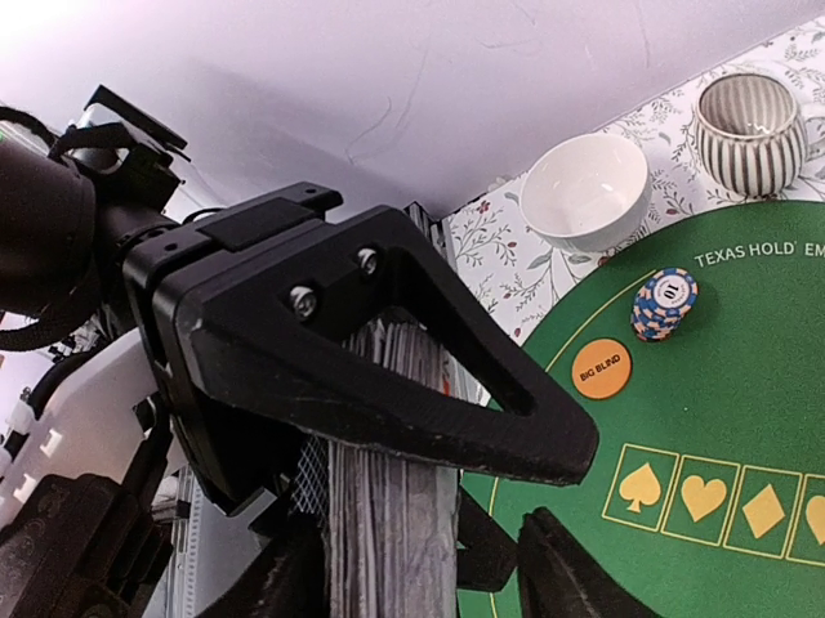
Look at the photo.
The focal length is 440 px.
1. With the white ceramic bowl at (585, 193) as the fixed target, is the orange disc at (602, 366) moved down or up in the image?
up
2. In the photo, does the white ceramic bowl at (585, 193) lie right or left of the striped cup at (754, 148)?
left
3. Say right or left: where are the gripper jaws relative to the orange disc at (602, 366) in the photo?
left
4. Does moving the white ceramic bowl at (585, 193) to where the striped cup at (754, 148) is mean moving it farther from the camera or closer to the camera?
closer
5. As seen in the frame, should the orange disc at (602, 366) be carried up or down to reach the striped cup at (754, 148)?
up
